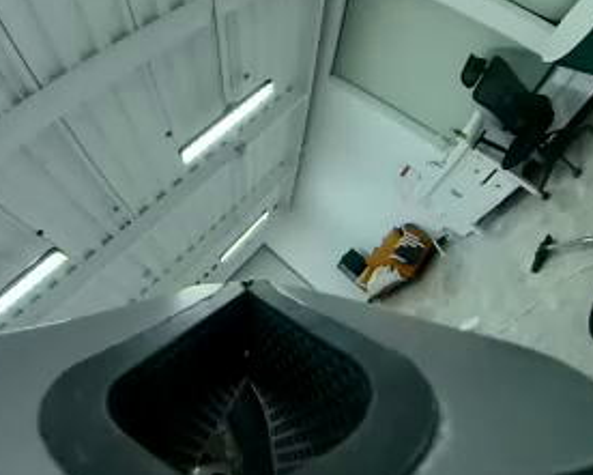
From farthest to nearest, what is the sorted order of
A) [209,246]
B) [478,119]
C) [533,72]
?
[209,246] > [478,119] > [533,72]

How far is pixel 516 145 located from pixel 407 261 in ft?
8.255

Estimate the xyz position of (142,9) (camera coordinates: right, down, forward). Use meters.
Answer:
(-0.949, -1.375, 1.520)

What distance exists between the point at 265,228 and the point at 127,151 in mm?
4829

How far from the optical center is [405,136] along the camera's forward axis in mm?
3761

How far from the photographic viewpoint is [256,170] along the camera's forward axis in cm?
488.7

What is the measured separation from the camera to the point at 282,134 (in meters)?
4.693

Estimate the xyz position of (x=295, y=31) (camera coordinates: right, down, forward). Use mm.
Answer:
(49, -2192, 3030)

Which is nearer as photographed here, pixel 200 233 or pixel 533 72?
pixel 533 72

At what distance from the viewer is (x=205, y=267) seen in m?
5.230

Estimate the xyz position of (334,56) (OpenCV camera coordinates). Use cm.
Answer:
(52.8, -216.2, 357.3)

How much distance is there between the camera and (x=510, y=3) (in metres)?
2.004

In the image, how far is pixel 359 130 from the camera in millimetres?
4172

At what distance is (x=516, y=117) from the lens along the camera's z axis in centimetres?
245.4

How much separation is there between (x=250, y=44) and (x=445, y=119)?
2.334 metres

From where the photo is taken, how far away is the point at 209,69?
2.406m

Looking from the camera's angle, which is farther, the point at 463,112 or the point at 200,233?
the point at 200,233

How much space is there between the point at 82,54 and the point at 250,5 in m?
1.532

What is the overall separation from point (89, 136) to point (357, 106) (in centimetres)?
314.9

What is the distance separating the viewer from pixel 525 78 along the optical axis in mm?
2466

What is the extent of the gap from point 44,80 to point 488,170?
354.0 cm

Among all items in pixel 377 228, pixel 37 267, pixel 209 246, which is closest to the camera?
pixel 37 267

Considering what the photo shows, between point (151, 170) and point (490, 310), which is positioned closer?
point (490, 310)
